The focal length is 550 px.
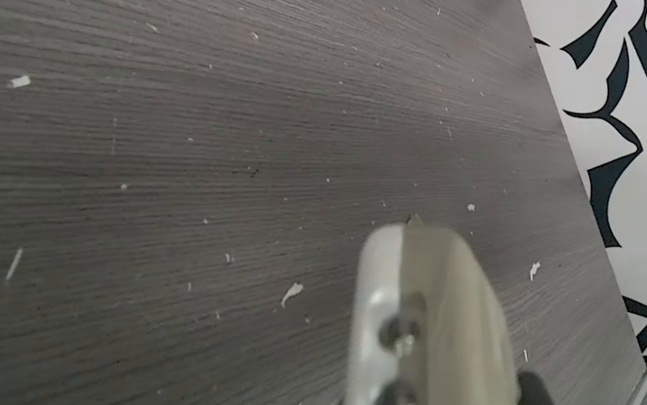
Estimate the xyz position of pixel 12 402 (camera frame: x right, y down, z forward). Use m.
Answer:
(-0.083, 0.049, 0.187)

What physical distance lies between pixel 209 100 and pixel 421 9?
28.3cm

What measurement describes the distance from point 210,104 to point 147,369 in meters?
0.106

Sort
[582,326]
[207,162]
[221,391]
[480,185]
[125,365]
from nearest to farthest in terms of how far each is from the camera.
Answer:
1. [125,365]
2. [221,391]
3. [207,162]
4. [480,185]
5. [582,326]

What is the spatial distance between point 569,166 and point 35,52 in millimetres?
651

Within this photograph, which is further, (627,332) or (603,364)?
(627,332)

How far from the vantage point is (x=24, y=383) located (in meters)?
0.190

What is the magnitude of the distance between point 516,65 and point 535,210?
0.665ft

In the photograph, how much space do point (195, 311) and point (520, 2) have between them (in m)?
0.728

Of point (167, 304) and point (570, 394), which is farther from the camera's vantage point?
point (570, 394)

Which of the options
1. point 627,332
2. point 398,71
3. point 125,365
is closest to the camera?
point 125,365

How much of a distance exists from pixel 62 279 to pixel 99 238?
0.055ft

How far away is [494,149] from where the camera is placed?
51.3 cm

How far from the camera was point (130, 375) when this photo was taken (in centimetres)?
21.1

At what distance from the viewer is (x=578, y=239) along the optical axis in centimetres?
63.0

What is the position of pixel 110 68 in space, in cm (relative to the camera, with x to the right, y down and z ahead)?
(-8.1, -5.2, 23.3)

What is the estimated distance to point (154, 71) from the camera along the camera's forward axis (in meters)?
0.247

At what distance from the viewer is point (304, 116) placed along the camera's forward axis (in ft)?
1.028

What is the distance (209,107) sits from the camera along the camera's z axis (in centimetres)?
26.5

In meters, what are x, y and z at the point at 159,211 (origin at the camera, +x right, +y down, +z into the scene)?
(-0.060, 0.001, 0.234)

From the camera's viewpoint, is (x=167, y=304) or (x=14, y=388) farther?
(x=167, y=304)

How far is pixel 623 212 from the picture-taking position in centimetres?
74.5

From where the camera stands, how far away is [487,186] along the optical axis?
475 mm
